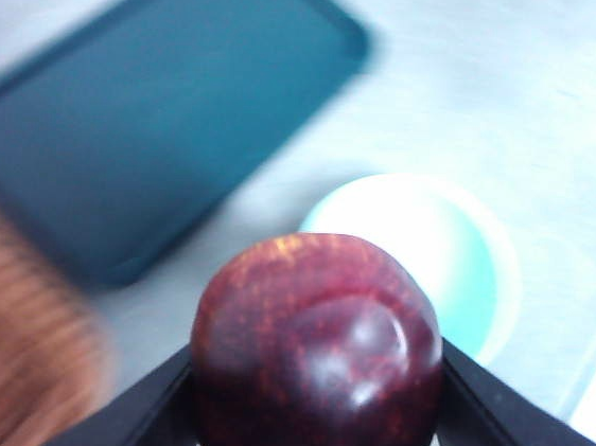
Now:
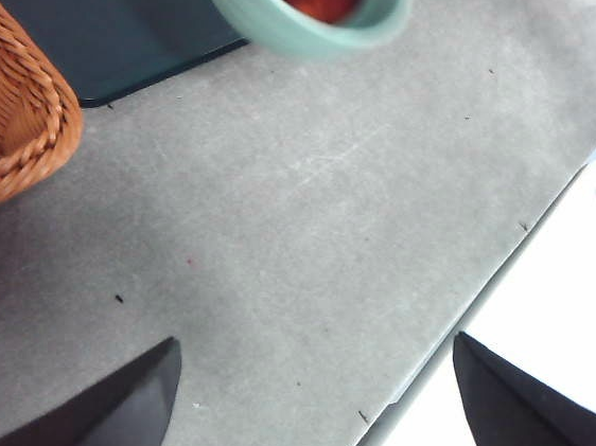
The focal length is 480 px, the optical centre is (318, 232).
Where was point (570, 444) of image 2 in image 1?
on the gripper
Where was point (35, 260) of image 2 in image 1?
out of view
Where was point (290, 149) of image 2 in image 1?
hidden
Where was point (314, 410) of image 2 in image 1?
out of view
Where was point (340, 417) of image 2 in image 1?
out of view
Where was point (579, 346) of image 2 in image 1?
out of view
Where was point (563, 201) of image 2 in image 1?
out of view
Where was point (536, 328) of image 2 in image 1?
out of view
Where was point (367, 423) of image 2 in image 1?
out of view
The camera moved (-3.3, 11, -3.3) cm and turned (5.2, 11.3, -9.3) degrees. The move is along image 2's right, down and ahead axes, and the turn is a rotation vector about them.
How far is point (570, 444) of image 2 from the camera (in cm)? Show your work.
In image 1: it moves with the camera, so can't triangulate
Depth by eye ~ 7.4 cm
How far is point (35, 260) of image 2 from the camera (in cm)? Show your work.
In image 1: out of view, so can't triangulate
Depth by eye ~ 25.5 cm
